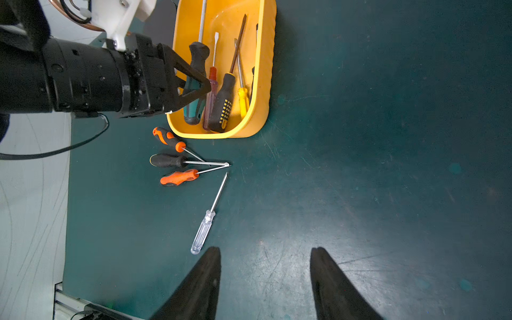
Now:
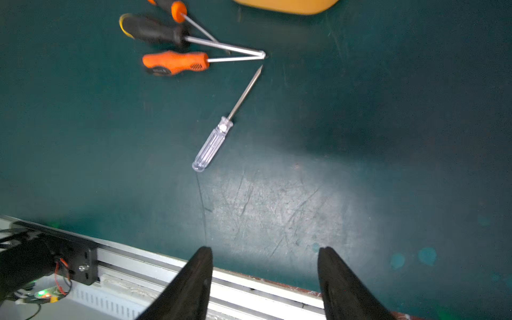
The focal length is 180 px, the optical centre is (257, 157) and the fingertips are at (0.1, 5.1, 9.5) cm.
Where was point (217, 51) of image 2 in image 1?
[202, 166]
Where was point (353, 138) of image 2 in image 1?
[294, 216]
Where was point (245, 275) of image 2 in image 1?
out of view
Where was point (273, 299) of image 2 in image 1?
out of view
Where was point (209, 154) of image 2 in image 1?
[201, 239]
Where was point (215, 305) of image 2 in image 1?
out of view
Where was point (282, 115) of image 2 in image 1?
[245, 203]
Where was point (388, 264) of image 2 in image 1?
out of view
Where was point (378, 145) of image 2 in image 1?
[314, 219]
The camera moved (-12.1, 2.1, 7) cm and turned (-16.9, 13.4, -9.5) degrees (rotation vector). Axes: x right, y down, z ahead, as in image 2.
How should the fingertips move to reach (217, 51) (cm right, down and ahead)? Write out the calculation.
Match in image 1: (202, 166)
Lens distortion: small
Corrected for the turn = (202, 166) rotated by (16.9, -13.4, 9.5) degrees = (152, 95)
Parallax in x = 152 - 217 = -65 px
Pixels from centre = 152 - 257 = -105 px
Depth = (focal length × move right - pixels from centre × move ahead) / parallax = (180 × (-12.1) - (-105) × 7) / (-65) = (-2178 - (-735)) / (-65) = -1443 / (-65) = 22.2 cm
Right of the camera ≈ -5.0 cm
Down from the camera ≈ -12.2 cm
From the fingertips = (right, down, depth) - fingertips = (-5.0, -12.2, 22.2) - (0.1, 5.1, 9.5) = (-5.1, -17.3, 12.7) cm
Between the fingers? no
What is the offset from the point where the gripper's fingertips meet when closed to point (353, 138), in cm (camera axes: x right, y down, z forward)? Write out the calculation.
Match in image 1: (294, 216)
Lens distortion: small
Corrected for the turn = (294, 216) rotated by (16.9, -13.4, 9.5) degrees = (245, 162)
Parallax in x = 245 - 353 = -108 px
Pixels from centre = 245 - 257 = -12 px
Depth = (focal length × move right - pixels from centre × move ahead) / parallax = (180 × (-12.1) - (-12) × 7) / (-108) = (-2178 - (-84)) / (-108) = -2094 / (-108) = 19.4 cm
Right of the camera ≈ 10.4 cm
Down from the camera ≈ -1.9 cm
From the fingertips = (right, down, depth) - fingertips = (10.4, -1.9, 19.4) - (0.1, 5.1, 9.5) = (10.3, -7.0, 9.9) cm
Between the fingers? no
